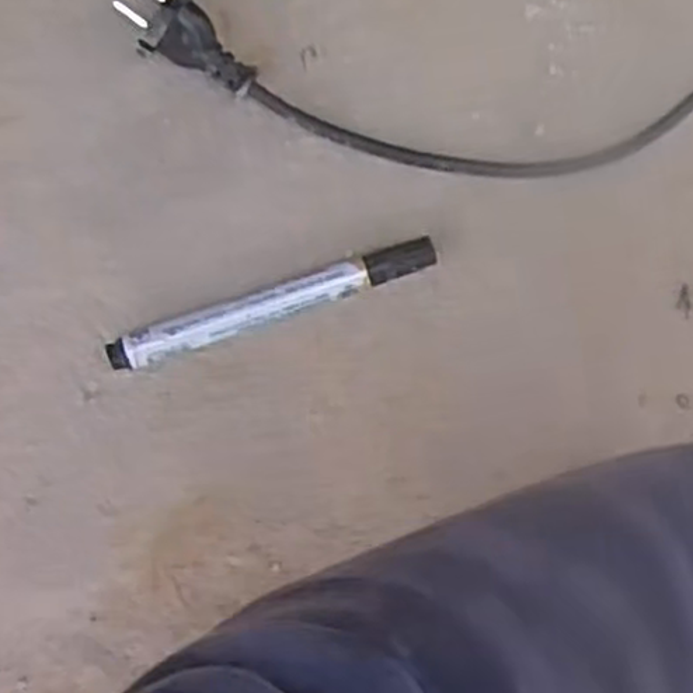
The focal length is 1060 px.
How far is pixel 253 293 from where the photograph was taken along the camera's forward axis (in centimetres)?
44.8

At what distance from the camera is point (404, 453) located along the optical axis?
18.02 inches

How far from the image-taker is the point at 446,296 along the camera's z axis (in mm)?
462

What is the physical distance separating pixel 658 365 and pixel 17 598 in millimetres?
292

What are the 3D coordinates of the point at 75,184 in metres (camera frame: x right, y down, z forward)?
(-0.117, -0.069, 0.455)

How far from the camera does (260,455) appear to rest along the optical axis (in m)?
0.453

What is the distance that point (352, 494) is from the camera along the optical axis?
454mm

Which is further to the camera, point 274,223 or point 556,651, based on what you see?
point 274,223

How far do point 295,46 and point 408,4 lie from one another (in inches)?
2.13

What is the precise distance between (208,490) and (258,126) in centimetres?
15.9

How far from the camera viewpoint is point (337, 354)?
0.458 meters

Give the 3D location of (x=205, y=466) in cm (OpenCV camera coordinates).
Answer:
(-6.1, 5.2, 45.2)

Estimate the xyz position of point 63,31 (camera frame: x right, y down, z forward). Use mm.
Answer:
(-122, -135, 458)

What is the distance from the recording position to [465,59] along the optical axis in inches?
18.45

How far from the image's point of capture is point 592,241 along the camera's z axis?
45.7 centimetres

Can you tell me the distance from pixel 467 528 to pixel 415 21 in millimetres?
300

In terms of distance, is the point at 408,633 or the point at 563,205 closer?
the point at 408,633

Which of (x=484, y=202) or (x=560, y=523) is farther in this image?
(x=484, y=202)

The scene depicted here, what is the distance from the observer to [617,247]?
459 millimetres

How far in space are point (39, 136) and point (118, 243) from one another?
0.184 ft

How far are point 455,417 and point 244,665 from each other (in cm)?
26.7

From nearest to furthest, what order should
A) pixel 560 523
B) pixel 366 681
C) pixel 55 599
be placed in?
pixel 366 681 → pixel 560 523 → pixel 55 599

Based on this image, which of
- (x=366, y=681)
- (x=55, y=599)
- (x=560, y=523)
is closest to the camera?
(x=366, y=681)
